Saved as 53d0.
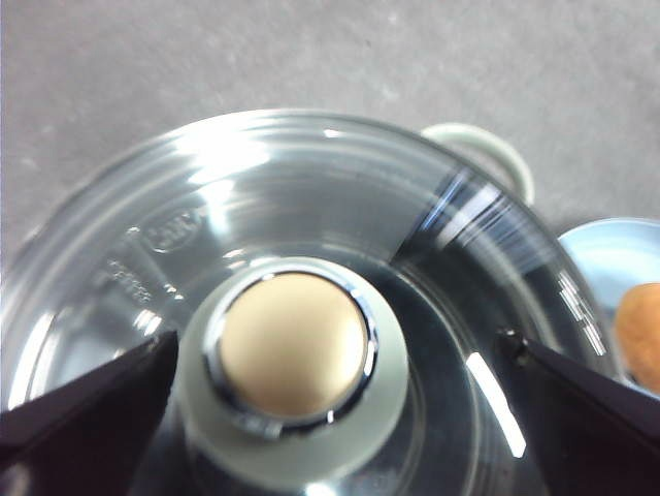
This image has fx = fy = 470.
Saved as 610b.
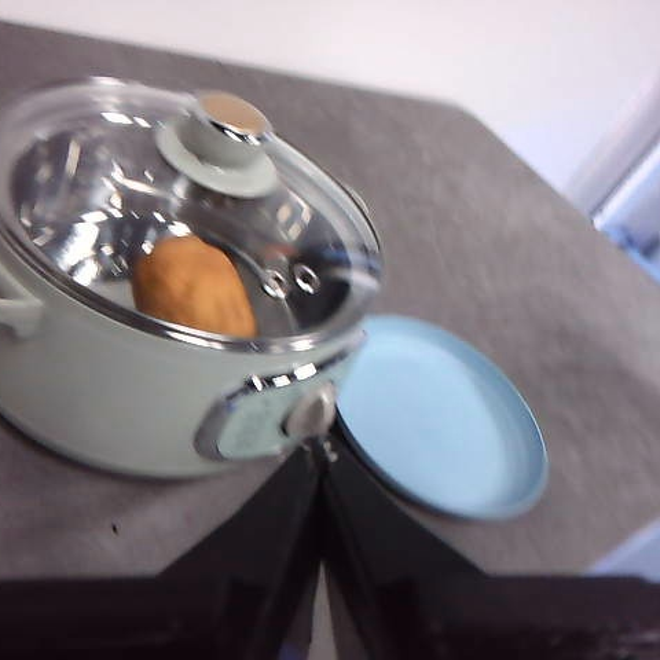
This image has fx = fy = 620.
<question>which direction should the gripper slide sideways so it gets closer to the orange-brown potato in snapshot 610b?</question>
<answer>left</answer>
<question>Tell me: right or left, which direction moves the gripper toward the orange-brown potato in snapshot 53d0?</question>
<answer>right</answer>
